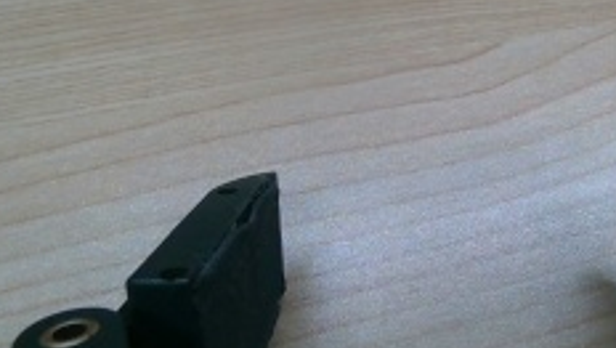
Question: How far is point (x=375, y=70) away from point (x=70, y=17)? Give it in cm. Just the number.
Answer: 7.8

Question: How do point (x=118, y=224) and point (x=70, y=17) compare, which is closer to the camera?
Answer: point (x=118, y=224)

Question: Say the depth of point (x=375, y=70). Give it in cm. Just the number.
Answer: 13.3

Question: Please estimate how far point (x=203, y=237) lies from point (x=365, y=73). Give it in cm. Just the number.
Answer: 7.1

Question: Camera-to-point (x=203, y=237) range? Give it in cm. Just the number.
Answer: 7.5

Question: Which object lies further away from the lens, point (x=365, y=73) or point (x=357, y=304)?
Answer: point (x=365, y=73)

